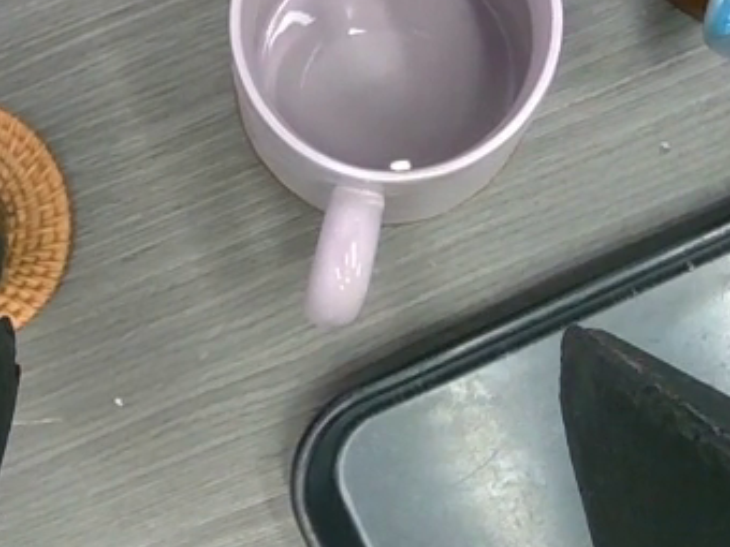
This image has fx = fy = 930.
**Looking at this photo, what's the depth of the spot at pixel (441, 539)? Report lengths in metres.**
I'd estimate 0.35 m.

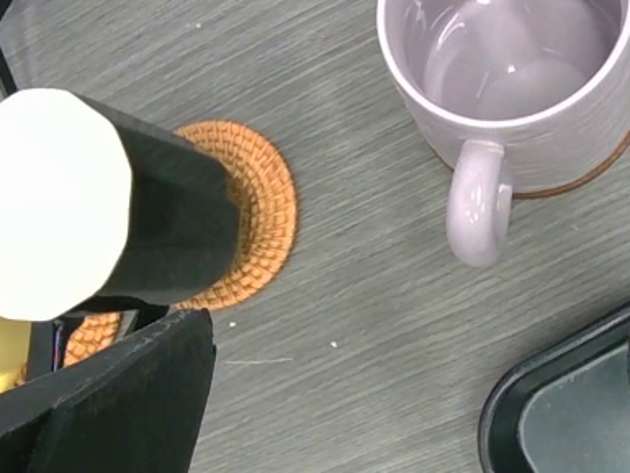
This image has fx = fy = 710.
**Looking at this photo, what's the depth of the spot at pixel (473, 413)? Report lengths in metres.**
I'd estimate 0.32 m.

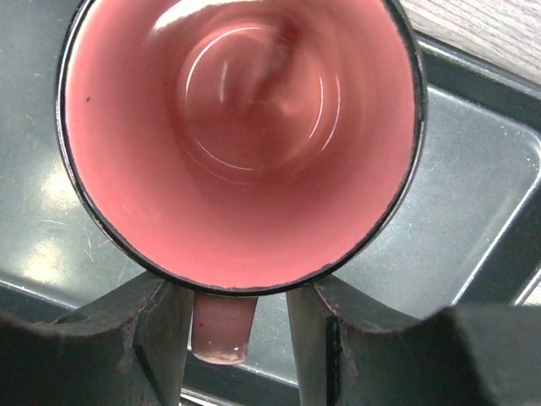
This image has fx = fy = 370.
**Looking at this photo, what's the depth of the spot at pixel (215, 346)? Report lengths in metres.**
I'd estimate 0.12 m.

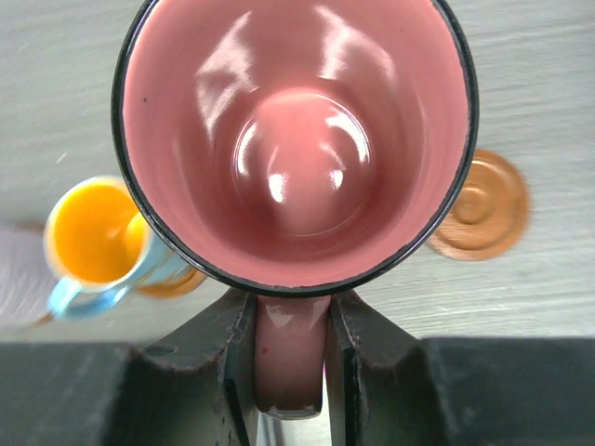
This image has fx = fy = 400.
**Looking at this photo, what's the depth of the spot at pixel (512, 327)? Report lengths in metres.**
I'd estimate 0.38 m.

